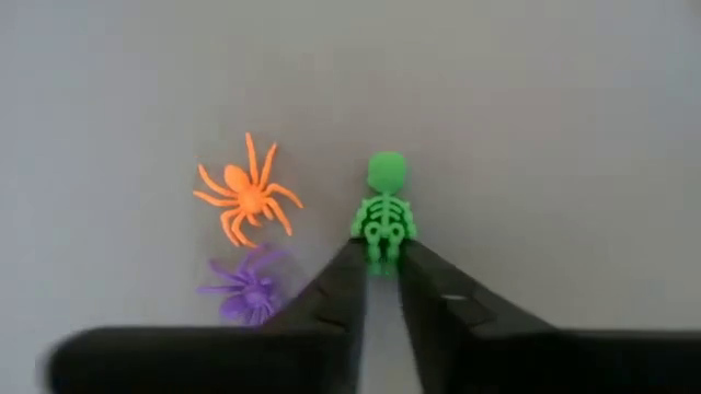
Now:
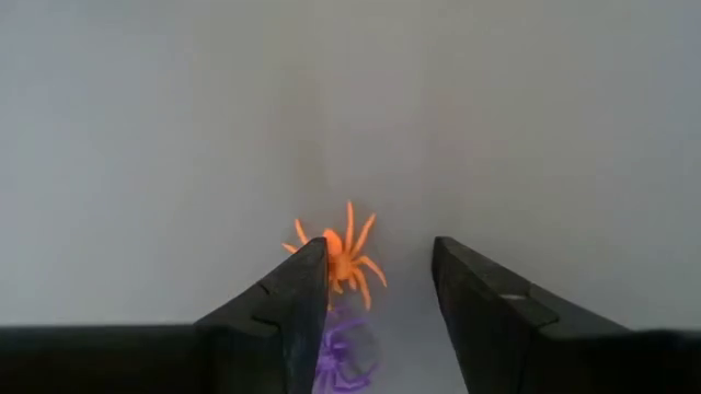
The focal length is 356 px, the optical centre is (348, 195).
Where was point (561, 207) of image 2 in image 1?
[468, 97]
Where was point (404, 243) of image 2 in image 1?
[313, 161]
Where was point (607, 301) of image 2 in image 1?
[519, 185]
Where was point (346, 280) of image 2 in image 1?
[261, 212]
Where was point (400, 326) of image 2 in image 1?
[322, 247]
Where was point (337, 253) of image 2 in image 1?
[244, 187]
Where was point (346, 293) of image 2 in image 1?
[264, 225]
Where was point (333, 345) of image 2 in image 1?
[260, 281]
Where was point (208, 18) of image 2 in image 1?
out of view
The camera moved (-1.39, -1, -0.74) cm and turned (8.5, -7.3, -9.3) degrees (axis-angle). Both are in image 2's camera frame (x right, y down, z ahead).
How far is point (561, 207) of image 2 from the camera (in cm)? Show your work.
Same point in image 1: (468, 97)
Lens distortion: small
With the camera's turn undone = (468, 97) rotated by (-8.5, 7.3, 9.3) degrees = (528, 173)
Disparity in y = 173 - 207 = -34 px
Pixels from centre = 173 - 195 = -22 px
Depth = (focal length * move down - pixels from centre * move ahead) / disparity = (356 * (-1) - (-22) * (-0.74)) / (-34) = (-356 - 16.28) / (-34) = -372.28 / (-34) = 10.9 cm
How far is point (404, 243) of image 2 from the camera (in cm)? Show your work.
Same point in image 1: (313, 161)
Lens distortion: small
With the camera's turn undone = (313, 161) rotated by (-8.5, 7.3, 9.3) degrees = (360, 212)
Disparity in x = 360 - 404 = -44 px
Pixels from centre = 360 - 348 = 12 px
Depth = (focal length * move right - pixels from centre * move ahead) / disparity = (356 * (-1.39) - 12 * (-0.74)) / (-44) = (-494.84 - (-8.88)) / (-44) = -485.96 / (-44) = 11.0 cm
